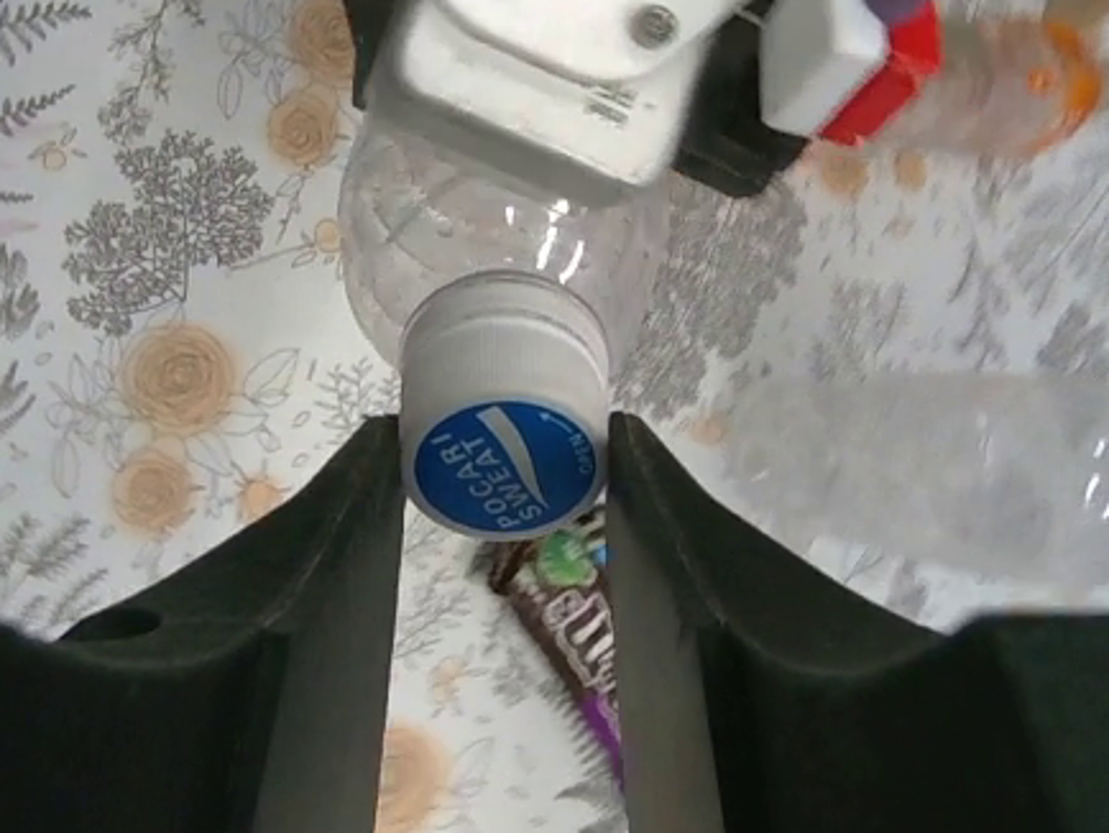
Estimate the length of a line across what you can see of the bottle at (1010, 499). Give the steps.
Real size ~ 6.3 cm
Endpoints: (998, 573), (1032, 379)
Size in the image = sqrt((1032 - 998)**2 + (573 - 379)**2) = 197 px
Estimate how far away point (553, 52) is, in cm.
12.8
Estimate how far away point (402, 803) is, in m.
0.384
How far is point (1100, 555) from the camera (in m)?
0.284
